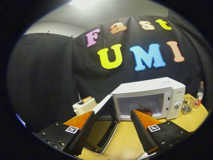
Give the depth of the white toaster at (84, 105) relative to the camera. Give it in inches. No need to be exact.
Around 20 in.

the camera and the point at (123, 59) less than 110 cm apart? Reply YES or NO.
YES.

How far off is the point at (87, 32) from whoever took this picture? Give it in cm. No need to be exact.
Around 94 cm.

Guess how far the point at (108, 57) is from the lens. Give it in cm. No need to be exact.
Around 82 cm.

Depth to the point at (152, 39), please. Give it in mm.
Around 563 mm.

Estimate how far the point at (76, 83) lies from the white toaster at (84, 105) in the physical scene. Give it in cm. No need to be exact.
Around 60 cm.

